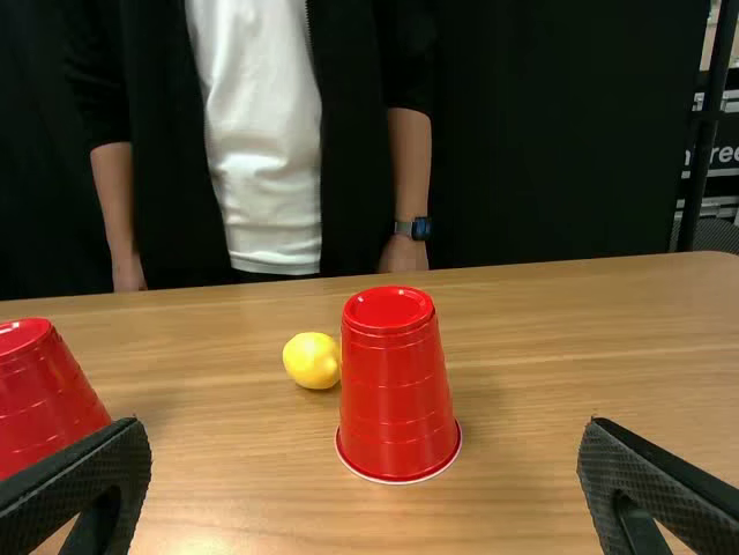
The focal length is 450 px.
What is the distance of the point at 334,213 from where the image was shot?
0.665m

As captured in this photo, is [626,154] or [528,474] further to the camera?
[626,154]

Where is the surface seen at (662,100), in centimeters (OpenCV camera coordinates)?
(52.1, -31.2, 77.0)

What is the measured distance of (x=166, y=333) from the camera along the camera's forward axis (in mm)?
541

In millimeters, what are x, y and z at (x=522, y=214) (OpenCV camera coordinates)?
(304, -123, 849)

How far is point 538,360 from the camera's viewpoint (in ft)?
1.374

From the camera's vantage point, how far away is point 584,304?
0.504m

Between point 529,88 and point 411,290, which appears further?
point 529,88

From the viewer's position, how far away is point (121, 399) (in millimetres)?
428

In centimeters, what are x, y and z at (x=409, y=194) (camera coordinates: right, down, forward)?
(7.1, -12.7, 67.5)

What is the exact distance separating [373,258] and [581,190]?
1.417 feet

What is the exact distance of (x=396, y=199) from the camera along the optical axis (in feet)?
2.246

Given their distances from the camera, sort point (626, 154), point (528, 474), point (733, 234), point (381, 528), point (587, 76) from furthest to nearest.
point (733, 234) > point (626, 154) > point (587, 76) > point (528, 474) > point (381, 528)

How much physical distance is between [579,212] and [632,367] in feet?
1.735

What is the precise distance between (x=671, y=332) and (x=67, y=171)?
0.903m

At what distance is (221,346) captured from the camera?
499 millimetres

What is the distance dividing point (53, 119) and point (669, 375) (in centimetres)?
91.1

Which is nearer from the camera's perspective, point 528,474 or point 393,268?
point 528,474

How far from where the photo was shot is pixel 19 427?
0.303 m

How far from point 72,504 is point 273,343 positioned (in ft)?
1.399

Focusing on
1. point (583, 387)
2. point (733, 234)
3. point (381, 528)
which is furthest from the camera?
point (733, 234)

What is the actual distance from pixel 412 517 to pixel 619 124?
780mm

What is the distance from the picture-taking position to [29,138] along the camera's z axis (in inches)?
28.91
